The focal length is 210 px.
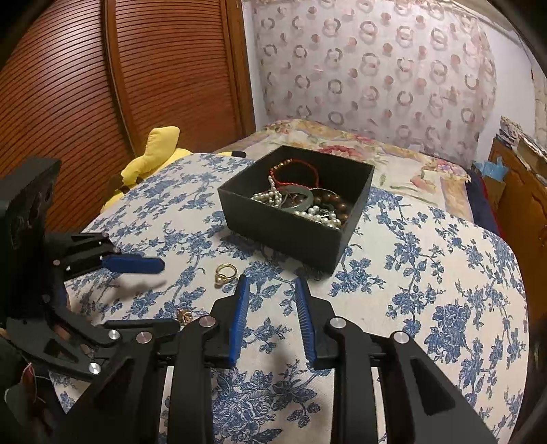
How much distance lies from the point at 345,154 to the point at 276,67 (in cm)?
141.2

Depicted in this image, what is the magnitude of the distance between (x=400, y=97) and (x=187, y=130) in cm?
169.1

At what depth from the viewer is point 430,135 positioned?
4.384 ft

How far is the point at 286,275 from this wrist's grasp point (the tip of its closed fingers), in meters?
0.061

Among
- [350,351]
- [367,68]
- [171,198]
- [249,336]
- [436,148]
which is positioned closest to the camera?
[350,351]

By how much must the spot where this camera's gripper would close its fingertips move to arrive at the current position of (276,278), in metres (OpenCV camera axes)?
(0.003, 0.007, 0.058)

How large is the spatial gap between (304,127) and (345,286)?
4.130 feet

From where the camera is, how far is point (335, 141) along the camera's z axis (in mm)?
1115

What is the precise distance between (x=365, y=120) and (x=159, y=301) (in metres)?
2.035

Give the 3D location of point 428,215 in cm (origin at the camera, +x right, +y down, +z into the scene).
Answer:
(21.2, -2.0, 22.9)

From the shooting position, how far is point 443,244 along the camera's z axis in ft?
0.627

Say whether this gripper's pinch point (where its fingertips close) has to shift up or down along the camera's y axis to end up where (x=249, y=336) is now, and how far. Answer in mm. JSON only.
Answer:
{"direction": "down", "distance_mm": 46}

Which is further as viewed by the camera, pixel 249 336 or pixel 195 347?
pixel 249 336

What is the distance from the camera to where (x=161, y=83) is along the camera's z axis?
66.0 cm

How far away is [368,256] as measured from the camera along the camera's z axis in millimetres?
195

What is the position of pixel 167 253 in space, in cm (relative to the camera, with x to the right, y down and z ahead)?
(-12.0, 2.6, 21.9)

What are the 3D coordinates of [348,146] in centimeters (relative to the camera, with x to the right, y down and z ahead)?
(42.8, -46.9, 106.0)

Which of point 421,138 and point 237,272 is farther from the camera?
point 421,138

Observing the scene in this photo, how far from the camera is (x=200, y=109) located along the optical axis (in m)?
0.917

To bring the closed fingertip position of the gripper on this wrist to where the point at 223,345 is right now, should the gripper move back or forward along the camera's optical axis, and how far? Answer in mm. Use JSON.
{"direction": "back", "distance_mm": 61}

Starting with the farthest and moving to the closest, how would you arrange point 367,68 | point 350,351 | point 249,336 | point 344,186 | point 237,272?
point 367,68 → point 344,186 → point 237,272 → point 249,336 → point 350,351

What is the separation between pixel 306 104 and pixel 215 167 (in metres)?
1.859

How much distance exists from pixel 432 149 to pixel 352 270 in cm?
199.5

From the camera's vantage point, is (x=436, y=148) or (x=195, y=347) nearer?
(x=195, y=347)

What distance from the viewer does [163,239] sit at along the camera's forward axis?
0.237 meters

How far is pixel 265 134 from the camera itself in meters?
1.175

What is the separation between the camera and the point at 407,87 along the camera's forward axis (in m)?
1.186
